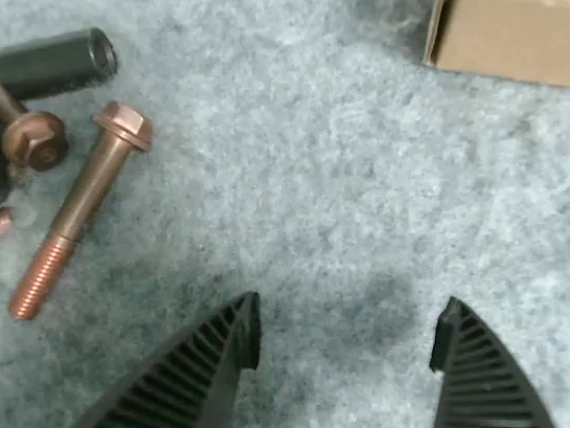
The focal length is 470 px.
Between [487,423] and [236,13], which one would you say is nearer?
[487,423]

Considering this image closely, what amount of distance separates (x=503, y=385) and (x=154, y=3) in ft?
0.496

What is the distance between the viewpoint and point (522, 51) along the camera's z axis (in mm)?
118

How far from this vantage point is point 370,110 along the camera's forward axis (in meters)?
0.140

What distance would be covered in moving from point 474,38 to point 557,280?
66 millimetres

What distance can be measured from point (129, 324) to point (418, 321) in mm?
82

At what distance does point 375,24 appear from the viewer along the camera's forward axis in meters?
0.146

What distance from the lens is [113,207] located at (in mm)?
147

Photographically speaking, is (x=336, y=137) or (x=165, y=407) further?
(x=336, y=137)

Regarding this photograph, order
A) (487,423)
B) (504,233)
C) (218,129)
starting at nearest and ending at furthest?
(487,423), (504,233), (218,129)

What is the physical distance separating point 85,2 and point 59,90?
3.4 cm

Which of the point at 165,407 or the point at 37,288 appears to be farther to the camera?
the point at 37,288

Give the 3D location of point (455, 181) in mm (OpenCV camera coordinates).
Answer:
(48, -9, 132)

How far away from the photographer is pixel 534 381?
0.388ft

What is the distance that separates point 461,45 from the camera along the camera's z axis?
0.123 m

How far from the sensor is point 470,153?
0.133 m

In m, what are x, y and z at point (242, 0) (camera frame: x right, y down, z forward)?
(-0.014, -0.069, 0.155)

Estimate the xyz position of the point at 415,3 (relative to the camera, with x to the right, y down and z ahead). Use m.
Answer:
(0.040, -0.064, 0.145)

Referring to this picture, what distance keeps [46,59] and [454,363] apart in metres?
0.145

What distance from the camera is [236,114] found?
147 mm

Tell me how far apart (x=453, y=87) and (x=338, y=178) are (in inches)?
1.68

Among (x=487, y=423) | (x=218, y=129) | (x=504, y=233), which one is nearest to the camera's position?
(x=487, y=423)

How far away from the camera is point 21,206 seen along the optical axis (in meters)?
0.153
